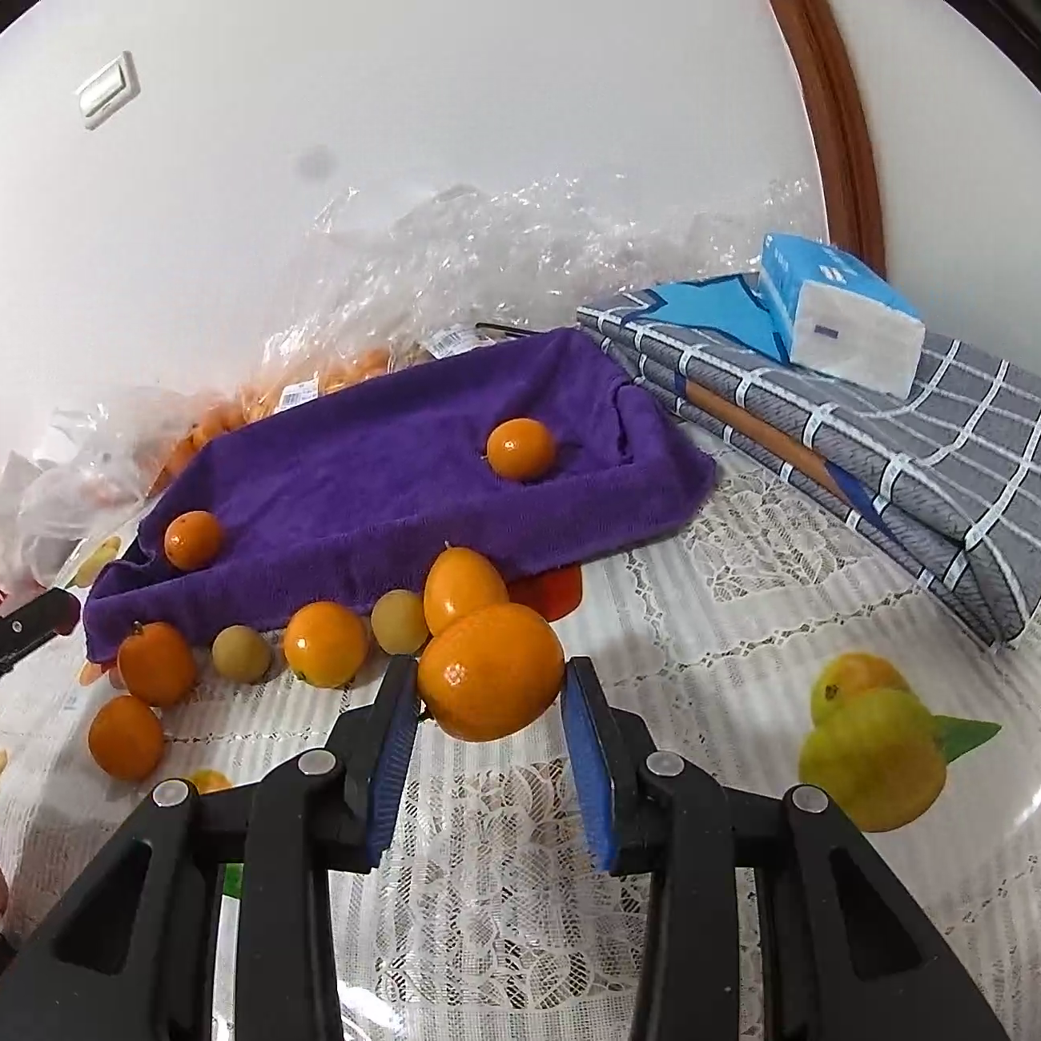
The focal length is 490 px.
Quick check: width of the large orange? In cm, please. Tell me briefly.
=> Just about 3.4 cm.
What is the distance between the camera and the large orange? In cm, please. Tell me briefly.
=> Looks like 10.5 cm.
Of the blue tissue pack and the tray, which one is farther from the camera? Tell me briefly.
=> The tray, I'd say.
